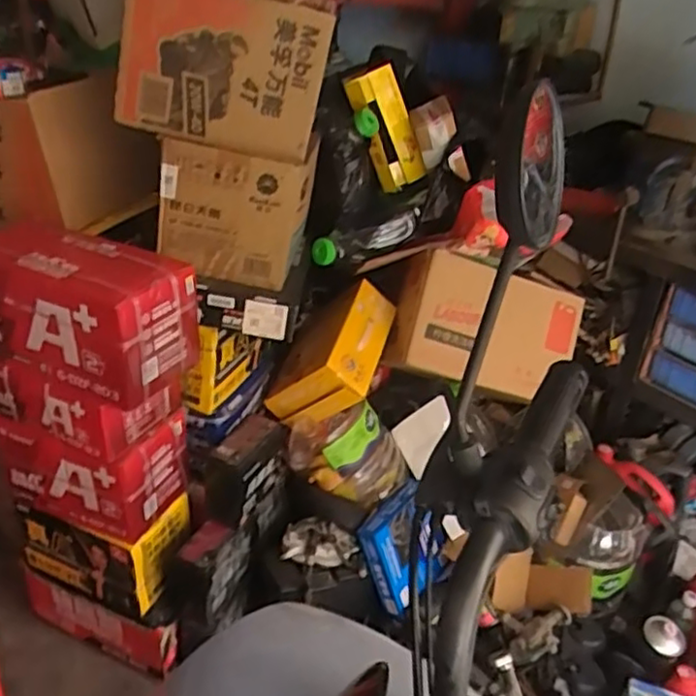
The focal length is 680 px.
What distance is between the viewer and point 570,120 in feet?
8.74

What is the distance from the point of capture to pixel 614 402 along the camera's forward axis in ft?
7.30

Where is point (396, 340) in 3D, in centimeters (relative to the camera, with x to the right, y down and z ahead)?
(12.3, -1.8, 170.8)

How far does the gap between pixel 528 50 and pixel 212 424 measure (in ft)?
5.83

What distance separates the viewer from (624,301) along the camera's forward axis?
2144mm

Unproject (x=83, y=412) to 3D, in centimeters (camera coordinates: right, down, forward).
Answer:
(-49.0, 11.9, 125.7)

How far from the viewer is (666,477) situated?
2087mm

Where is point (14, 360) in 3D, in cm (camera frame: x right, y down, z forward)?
(-64.5, 2.3, 131.0)

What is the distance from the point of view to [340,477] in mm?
1703

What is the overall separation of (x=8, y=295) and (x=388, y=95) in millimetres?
1016

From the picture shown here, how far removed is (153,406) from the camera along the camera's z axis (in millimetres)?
1362

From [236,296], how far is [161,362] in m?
0.25

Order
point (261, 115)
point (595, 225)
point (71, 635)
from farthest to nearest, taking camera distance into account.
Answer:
point (595, 225) > point (71, 635) > point (261, 115)

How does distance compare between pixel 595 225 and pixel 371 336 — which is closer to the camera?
pixel 371 336

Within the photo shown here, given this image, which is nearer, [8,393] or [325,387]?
[8,393]

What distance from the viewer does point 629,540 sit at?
1.60m

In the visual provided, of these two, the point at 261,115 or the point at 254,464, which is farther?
the point at 254,464

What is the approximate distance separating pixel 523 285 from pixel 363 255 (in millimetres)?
451

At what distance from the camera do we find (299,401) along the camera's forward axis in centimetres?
158.8

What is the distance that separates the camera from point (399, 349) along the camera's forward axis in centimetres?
172.7

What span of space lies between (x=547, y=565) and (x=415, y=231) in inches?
35.35

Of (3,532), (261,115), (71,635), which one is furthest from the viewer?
(3,532)

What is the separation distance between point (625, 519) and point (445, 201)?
2.873 ft
